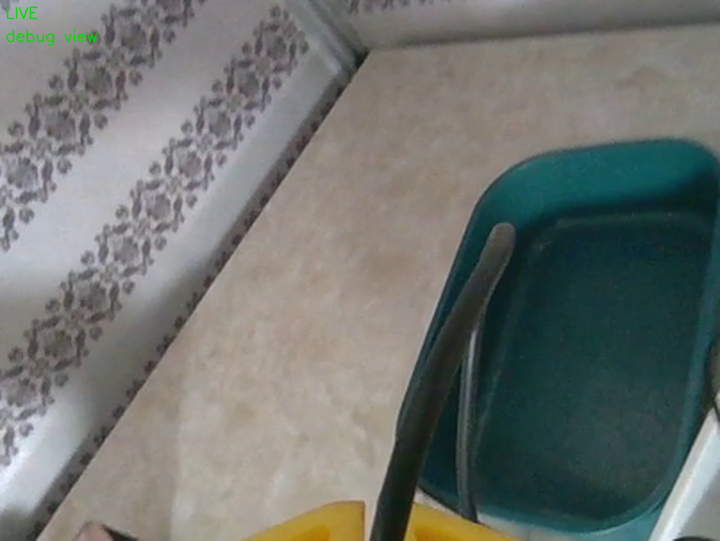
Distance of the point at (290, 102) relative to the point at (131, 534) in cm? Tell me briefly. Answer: Straight line: 52.2 cm.
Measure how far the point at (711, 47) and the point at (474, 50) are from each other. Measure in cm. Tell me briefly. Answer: roughly 24.6 cm
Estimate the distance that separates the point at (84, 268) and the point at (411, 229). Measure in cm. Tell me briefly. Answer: Approximately 35.3 cm.
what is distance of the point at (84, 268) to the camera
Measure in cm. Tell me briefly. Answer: Estimated at 73.2 cm.
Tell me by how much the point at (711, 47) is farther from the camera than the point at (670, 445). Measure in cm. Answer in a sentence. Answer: I'd say 15.2 cm.
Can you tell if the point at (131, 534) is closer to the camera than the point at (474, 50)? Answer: yes
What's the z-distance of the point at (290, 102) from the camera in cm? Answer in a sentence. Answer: It's roughly 86.7 cm from the lens.
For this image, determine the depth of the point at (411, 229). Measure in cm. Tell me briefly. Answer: 61.7 cm, roughly.
